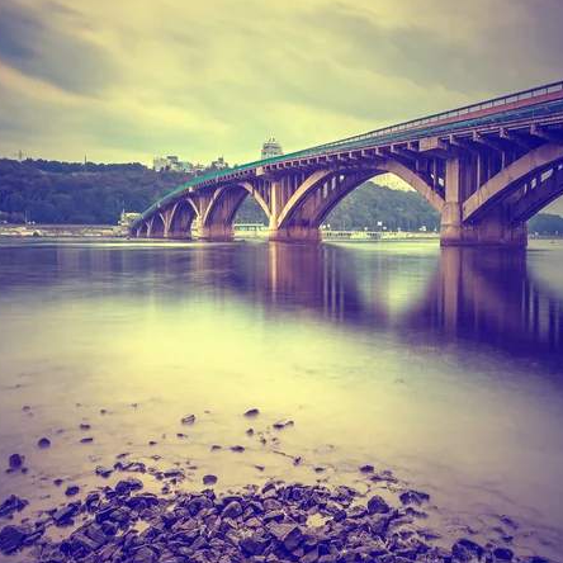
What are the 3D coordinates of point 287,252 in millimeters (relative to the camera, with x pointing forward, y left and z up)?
(53489, -670, 3185)

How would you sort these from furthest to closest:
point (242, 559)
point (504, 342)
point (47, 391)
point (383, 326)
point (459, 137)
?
point (459, 137), point (383, 326), point (504, 342), point (47, 391), point (242, 559)

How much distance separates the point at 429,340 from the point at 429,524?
7.67 metres

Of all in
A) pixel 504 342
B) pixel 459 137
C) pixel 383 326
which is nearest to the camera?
pixel 504 342

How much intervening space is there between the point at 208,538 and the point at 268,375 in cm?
477

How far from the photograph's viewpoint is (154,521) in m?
4.41

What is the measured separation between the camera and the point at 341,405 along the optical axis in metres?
7.31

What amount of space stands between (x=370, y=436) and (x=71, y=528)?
339cm

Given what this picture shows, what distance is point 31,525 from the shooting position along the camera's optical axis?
441cm

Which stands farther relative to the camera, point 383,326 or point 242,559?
point 383,326

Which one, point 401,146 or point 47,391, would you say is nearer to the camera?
point 47,391

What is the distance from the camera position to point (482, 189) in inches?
1547

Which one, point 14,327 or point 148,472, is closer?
point 148,472

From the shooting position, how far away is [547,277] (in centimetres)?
2828

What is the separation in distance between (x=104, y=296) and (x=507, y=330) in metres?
15.2

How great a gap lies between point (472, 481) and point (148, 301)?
15529 mm

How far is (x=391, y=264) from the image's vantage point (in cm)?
4054

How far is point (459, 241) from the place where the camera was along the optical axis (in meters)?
43.6

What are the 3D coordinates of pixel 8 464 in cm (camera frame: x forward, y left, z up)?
(560, 297, -198)

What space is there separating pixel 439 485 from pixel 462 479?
0.28 meters

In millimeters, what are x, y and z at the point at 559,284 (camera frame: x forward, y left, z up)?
(24591, -14319, -155)

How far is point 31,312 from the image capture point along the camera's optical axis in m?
16.4

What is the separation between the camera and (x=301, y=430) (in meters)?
6.44
